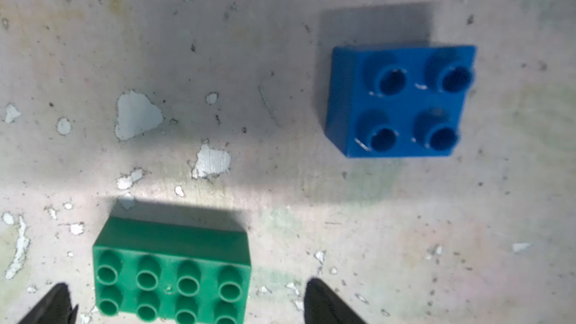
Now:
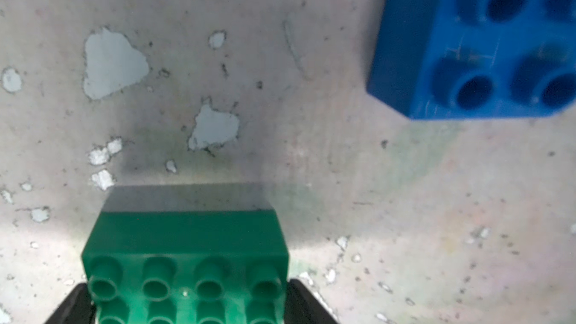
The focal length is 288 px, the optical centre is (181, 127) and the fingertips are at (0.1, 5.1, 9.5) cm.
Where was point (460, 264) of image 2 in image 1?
[423, 278]
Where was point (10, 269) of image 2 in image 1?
[49, 275]
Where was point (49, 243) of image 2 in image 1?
[82, 252]
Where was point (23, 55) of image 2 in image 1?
[73, 109]
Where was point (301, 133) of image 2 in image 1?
[278, 166]
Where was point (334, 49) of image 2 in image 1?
[298, 105]
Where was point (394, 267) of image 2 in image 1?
[367, 279]
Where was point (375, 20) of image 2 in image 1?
[325, 85]
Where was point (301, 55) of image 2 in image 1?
[273, 109]
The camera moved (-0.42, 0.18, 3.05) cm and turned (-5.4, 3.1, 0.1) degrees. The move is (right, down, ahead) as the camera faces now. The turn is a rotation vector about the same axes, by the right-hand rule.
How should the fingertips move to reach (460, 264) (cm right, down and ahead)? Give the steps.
Match in image 1: (423, 278)
Lens distortion: small
Corrected for the turn = (423, 278) rotated by (5.4, -3.1, -0.1) degrees = (389, 239)
Parallax in x = 389 - 460 = -71 px
Pixels from centre = 389 - 181 = 208 px
Depth = (focal length * move right - pixels from centre * move ahead) / parallax = (288 * (-0.42) - 208 * 3.05) / (-71) = (-120.96 - 634.4) / (-71) = -755.36 / (-71) = 10.6 cm
Right of the camera ~ 10.3 cm
Down from the camera ~ 4.7 cm
From the fingertips = (right, down, depth) - fingertips = (10.3, 4.7, 10.6) - (0.1, 5.1, 9.5) = (10.2, -0.4, 1.1) cm
Between the fingers? no
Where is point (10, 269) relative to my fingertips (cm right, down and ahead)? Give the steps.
Match in image 1: (49, 275)
Lens distortion: small
Corrected for the turn = (49, 275) rotated by (5.4, -3.1, -0.1) degrees = (36, 246)
Parallax in x = 36 - 10 = 26 px
Pixels from centre = 36 - 181 = -145 px
Depth = (focal length * move right - pixels from centre * move ahead) / parallax = (288 * (-0.42) - (-145) * 3.05) / 26 = (-120.96 - (-442.25)) / 26 = 321.29 / 26 = 12.4 cm
Right of the camera ~ -7.4 cm
Down from the camera ~ 5.7 cm
From the fingertips = (right, down, depth) - fingertips = (-7.4, 5.7, 12.4) - (0.1, 5.1, 9.5) = (-7.5, 0.6, 2.9) cm
Between the fingers? no
